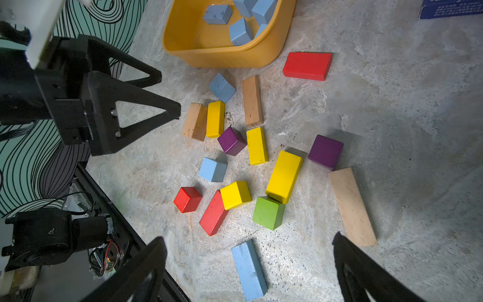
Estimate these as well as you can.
**Question:** by how far is the long blue brick @ (x=252, y=280) above or below the gripper axis in the wrist cam image
I need it in cm. A rough figure will do. Answer in a sentence.
**Answer:** Relative to where the jaws point in the wrist view, the long blue brick @ (x=252, y=280) is 15 centimeters down.

**Question:** by how far is the yellow tub @ (x=198, y=42) above or below the gripper axis in the wrist cam image
I need it in cm. A rough figure will do. Answer in a sentence.
**Answer:** Relative to where the jaws point in the wrist view, the yellow tub @ (x=198, y=42) is 12 centimeters up.

**Question:** by how far is the blue cube @ (x=222, y=89) above or below the gripper axis in the wrist cam image
I need it in cm. A rough figure will do. Answer in a sentence.
**Answer:** Relative to where the jaws point in the wrist view, the blue cube @ (x=222, y=89) is 4 centimeters up.

**Question:** by how far is the red wooden block @ (x=306, y=65) above or below the gripper axis in the wrist cam image
I need it in cm. A rough figure will do. Answer in a sentence.
**Answer:** Relative to where the jaws point in the wrist view, the red wooden block @ (x=306, y=65) is 8 centimeters up.

**Question:** If we only count the gripper's forward direction, how far is the long blue brick @ (x=252, y=280) from the fingertips (cm)? A rough figure will do. Answer in a sentence.
**Answer:** The axial distance from the jaws to the long blue brick @ (x=252, y=280) is 6 centimeters.

